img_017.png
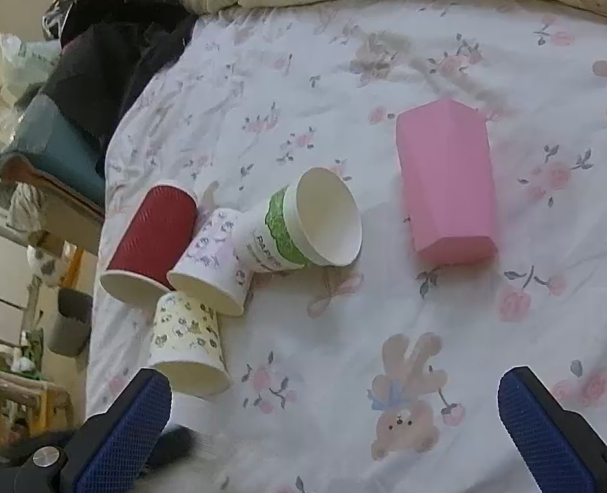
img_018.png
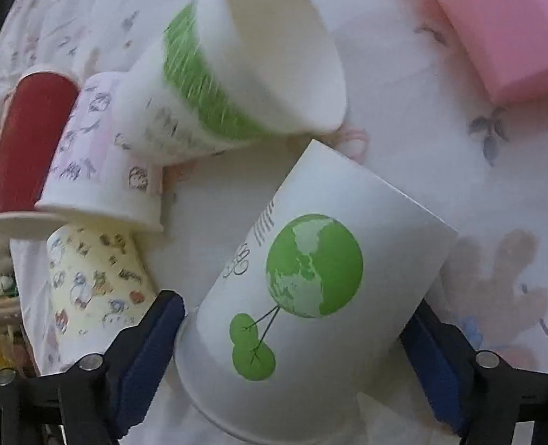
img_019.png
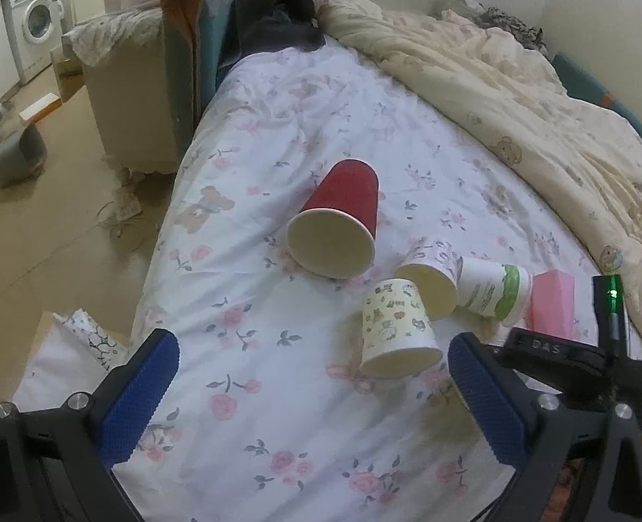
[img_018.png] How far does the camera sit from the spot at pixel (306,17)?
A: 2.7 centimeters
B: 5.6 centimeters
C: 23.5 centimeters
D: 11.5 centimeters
D

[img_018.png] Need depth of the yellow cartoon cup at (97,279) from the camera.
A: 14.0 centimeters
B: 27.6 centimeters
A

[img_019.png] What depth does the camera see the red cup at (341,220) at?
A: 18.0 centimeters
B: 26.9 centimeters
B

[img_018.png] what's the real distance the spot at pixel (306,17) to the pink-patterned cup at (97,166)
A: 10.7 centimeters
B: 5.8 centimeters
A

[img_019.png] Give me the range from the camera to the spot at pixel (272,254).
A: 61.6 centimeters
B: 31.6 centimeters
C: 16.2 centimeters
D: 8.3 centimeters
B

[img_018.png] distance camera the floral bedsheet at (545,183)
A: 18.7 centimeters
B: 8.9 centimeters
B

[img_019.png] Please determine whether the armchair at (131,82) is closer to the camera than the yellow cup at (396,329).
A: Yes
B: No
B

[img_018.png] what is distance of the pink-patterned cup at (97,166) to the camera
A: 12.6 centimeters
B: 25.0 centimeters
A

